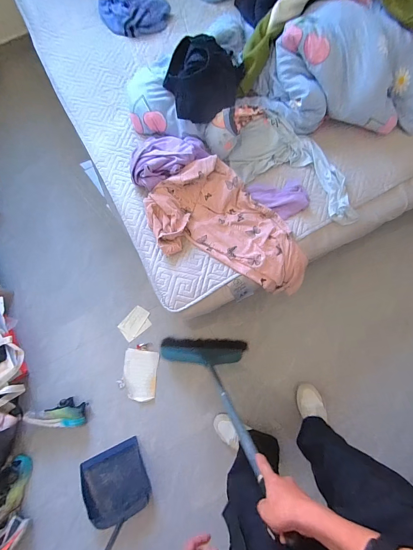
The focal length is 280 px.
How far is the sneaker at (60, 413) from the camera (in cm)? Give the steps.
Opposite edges: (23, 417), (87, 419)
True size across the view ≈ 25.6 cm
Size in pixels = √((87 − 23)² + (419 − 417)²) = 64 px
Depth = focal length × true size / size in pixels = 280 × 25.6 / 64 = 112.0 cm
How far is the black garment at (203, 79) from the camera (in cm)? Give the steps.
Opposite edges: (203, 33), (203, 124)
True size across the view ≈ 26.7 cm
Size in pixels = 124 − 33 = 91 px
Depth = focal length × true size / size in pixels = 280 × 26.7 / 91 = 82.2 cm
